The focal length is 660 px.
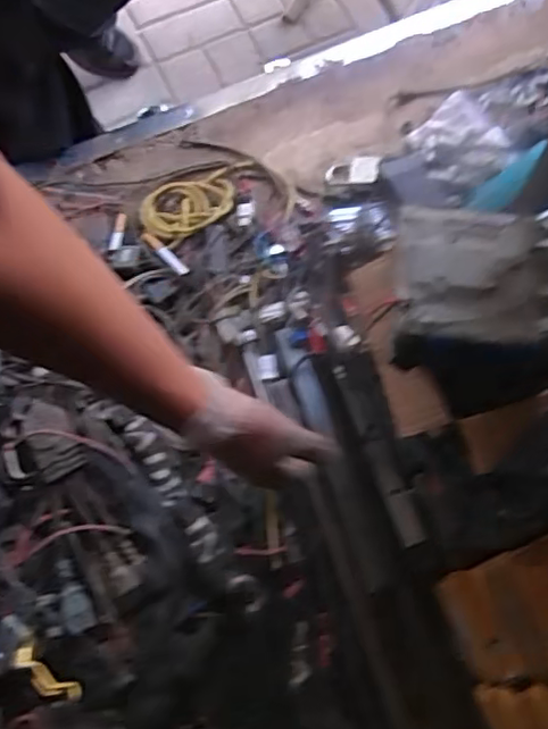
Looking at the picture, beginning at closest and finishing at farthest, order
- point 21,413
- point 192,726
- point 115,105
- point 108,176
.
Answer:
point 192,726, point 21,413, point 108,176, point 115,105

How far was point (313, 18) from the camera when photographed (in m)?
1.252

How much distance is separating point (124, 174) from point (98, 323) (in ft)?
1.649

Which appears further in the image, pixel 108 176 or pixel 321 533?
pixel 108 176

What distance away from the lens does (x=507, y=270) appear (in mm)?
515

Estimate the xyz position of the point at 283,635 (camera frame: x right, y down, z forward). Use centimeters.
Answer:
(1.3, 26.7, 69.2)

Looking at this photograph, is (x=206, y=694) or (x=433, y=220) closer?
(x=433, y=220)

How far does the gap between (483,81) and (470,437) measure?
22.97 inches

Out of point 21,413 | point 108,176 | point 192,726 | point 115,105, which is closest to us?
point 192,726

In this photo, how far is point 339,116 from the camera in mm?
868

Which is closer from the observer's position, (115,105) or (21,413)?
(21,413)

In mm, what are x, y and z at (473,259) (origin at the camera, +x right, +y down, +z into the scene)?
(163, -88, 521)

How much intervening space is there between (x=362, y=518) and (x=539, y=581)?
0.214 m

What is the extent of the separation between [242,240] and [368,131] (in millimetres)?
236

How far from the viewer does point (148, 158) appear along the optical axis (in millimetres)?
853

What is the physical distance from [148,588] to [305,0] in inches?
44.26

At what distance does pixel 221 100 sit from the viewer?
2.954 feet

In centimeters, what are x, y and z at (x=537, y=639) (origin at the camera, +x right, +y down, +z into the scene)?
(20.8, 21.3, 52.8)

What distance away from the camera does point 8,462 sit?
2.416 ft

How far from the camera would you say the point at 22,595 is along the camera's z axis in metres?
0.688

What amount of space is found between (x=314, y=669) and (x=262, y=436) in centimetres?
30.6

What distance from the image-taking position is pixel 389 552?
69.6cm

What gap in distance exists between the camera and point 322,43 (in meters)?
1.232
